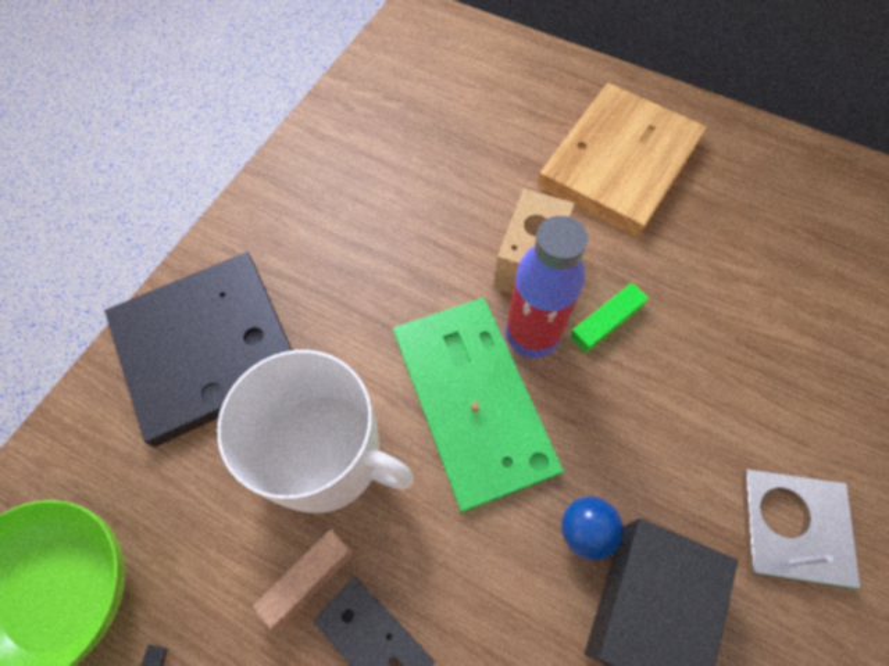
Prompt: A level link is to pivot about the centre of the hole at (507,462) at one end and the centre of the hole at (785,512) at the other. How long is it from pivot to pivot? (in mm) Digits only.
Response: 190

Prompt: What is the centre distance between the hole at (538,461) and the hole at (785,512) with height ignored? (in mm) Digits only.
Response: 168

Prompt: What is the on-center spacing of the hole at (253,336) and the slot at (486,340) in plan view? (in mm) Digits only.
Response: 178

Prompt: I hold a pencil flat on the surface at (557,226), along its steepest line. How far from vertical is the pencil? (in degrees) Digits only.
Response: 90

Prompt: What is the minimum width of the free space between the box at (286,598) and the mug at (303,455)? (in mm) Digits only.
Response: 13

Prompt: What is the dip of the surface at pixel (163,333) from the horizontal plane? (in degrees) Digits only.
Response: 0

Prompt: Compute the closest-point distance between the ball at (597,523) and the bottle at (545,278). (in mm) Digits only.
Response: 111

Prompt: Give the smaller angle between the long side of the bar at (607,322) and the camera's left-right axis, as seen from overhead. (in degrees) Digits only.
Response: 39

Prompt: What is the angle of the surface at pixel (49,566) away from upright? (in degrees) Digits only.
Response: 90

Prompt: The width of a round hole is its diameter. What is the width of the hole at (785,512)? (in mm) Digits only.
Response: 34

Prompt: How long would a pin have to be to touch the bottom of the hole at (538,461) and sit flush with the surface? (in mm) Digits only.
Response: 6

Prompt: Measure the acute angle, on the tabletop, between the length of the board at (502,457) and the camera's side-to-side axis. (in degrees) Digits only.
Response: 70

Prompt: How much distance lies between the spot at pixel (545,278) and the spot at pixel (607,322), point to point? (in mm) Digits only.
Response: 116

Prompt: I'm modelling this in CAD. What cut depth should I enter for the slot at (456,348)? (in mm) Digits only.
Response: 6

